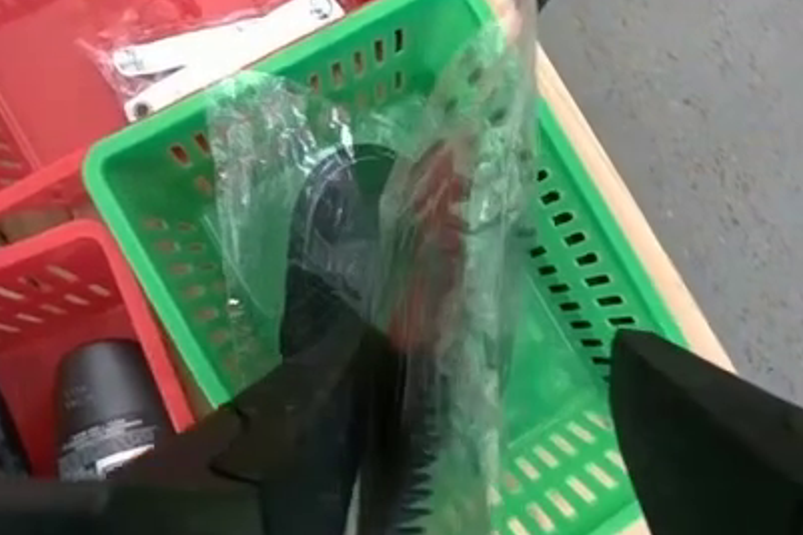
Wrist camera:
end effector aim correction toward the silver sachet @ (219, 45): left: 79 millimetres, up: 40 millimetres
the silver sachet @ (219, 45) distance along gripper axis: 126 millimetres
